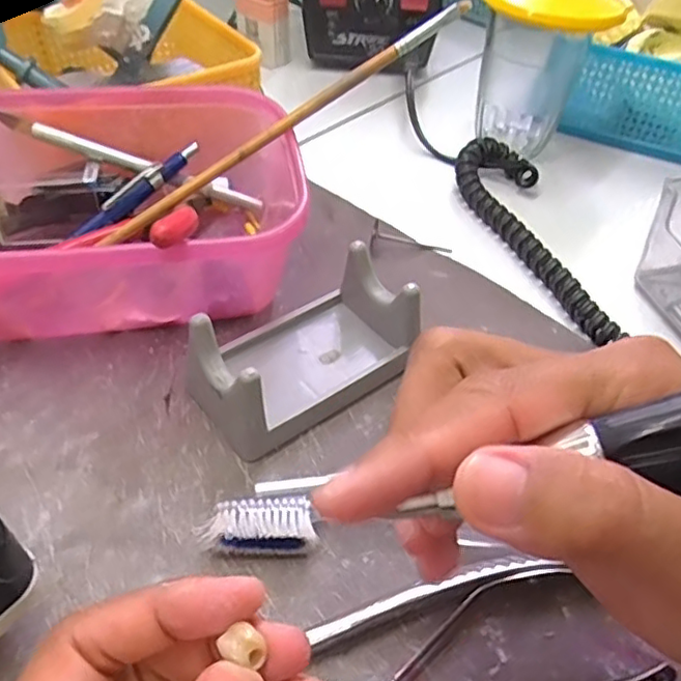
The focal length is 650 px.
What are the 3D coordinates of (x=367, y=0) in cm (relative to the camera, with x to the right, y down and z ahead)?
(2.0, -24.7, 47.6)

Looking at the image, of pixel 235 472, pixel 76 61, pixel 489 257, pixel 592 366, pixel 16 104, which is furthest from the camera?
pixel 76 61

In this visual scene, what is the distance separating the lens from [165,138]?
0.361m

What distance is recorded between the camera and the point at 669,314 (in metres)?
0.333

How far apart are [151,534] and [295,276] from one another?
154 millimetres

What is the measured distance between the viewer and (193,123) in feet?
1.190

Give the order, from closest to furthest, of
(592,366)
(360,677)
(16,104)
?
(592,366) → (360,677) → (16,104)

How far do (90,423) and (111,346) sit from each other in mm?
44

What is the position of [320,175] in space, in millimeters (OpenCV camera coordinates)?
(-15, -125, 495)

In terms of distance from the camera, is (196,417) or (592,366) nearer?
(592,366)

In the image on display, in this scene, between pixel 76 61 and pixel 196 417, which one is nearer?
pixel 196 417

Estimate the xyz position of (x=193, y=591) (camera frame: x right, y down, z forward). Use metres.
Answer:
(-0.035, 0.059, 0.153)

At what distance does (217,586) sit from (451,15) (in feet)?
0.908

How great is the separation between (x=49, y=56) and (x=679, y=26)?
42.5cm

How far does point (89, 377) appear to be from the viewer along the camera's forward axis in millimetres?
285

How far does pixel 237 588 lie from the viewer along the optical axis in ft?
0.507

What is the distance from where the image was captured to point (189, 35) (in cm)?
43.0

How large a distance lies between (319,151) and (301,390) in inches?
11.05

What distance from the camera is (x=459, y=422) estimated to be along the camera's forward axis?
13.5cm

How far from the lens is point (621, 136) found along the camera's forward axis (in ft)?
1.486

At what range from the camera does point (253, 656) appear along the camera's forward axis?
151 millimetres

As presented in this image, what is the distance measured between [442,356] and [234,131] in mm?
249

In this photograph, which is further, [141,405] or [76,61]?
[76,61]
